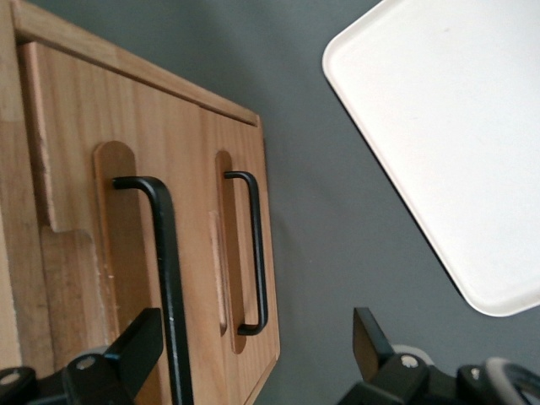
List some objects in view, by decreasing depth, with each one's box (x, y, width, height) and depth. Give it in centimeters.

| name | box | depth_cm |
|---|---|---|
| white tray | [323, 0, 217, 316] | 37.4 |
| wooden cabinet | [0, 0, 279, 404] | 16.8 |

